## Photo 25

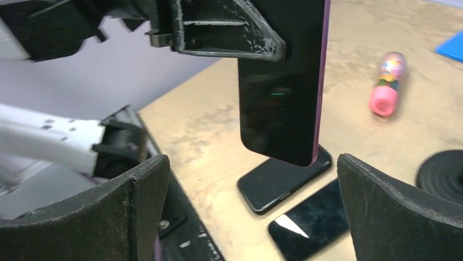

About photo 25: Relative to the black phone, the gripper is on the left.
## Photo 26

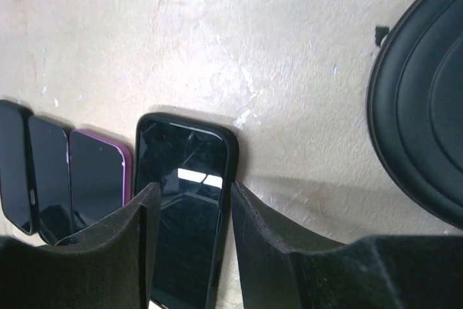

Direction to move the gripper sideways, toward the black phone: left.
